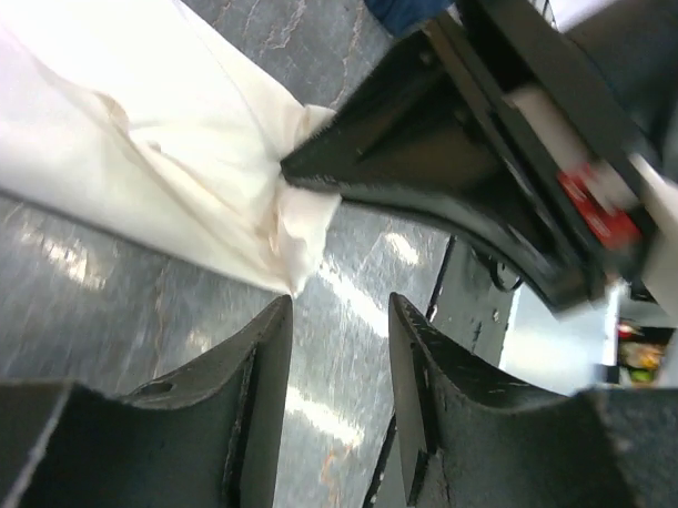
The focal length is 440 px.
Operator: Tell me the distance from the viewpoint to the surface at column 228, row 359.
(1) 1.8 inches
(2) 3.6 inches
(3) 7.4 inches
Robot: (2)
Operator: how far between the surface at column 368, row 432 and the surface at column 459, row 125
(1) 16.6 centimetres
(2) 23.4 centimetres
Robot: (1)
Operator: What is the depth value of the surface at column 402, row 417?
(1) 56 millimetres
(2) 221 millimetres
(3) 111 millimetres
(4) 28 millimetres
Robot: (3)
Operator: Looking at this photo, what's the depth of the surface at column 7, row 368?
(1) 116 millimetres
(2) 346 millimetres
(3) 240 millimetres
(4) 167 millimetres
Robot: (1)
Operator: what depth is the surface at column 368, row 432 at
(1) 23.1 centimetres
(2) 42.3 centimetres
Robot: (1)
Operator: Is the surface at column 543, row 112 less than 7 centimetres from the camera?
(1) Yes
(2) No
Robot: (2)
